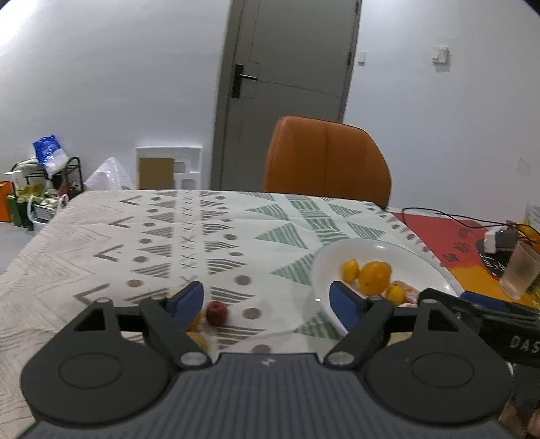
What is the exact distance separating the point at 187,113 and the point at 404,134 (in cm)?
128.6

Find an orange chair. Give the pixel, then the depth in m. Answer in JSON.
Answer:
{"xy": [326, 160], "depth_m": 0.802}

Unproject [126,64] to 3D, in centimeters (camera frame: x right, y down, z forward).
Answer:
(-90.1, -102.8, 116.8)

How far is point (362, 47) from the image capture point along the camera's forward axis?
129.5cm

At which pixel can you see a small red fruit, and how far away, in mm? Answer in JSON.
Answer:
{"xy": [216, 312], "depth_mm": 225}

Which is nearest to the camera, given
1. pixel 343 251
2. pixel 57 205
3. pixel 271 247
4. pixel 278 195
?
pixel 343 251

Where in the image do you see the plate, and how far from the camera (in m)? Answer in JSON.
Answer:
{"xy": [324, 270], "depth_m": 0.286}

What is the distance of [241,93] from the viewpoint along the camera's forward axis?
4.739 feet

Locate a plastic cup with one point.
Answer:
(518, 272)

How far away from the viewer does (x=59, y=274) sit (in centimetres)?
22.8

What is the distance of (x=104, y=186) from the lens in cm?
129.8

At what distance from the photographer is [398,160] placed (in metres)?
1.15

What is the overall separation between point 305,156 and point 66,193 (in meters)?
1.56

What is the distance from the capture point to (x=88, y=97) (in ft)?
3.92

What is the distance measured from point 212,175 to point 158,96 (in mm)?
664

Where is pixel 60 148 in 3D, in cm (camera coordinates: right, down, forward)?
(-148.2, -54.8, 127.3)

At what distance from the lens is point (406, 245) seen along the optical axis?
0.41m

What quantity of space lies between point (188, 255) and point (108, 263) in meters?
0.11

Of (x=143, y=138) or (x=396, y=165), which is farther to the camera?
(x=143, y=138)

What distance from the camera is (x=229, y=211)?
428mm

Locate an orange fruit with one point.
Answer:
(195, 323)

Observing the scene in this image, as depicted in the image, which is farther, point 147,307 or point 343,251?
point 343,251
